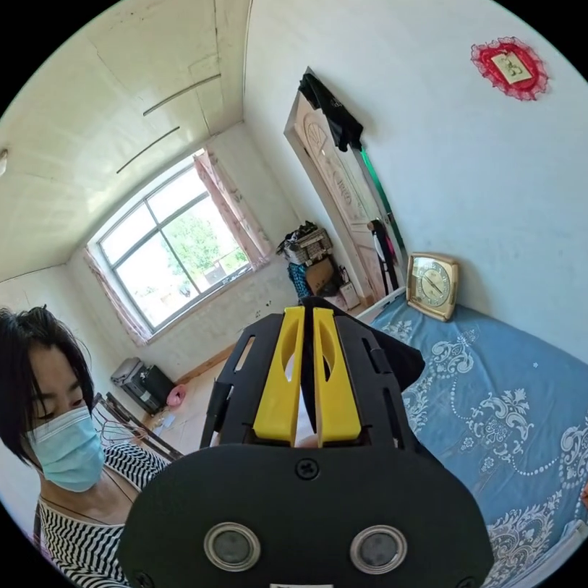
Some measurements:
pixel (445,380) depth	0.6 m.
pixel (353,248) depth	2.0 m.
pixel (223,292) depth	3.0 m.
